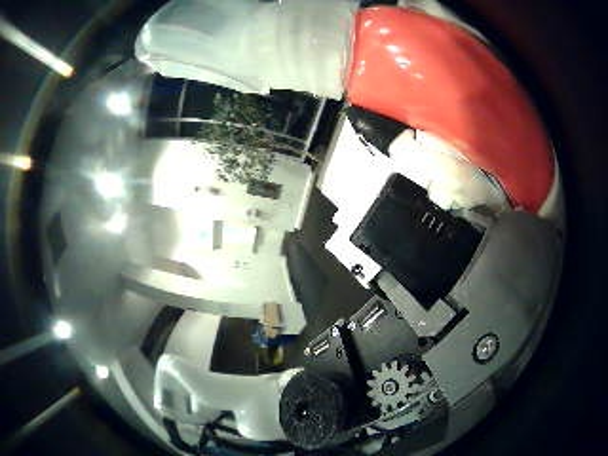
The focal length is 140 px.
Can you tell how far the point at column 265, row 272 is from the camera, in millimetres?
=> 3973 millimetres
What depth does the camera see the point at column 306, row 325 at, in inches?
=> 93.8 inches
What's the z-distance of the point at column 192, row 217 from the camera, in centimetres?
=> 295.9 centimetres
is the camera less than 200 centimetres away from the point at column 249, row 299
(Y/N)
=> N
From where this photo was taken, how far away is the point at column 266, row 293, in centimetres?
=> 308.9 centimetres
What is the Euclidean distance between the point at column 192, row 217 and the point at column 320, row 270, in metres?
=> 3.093 metres
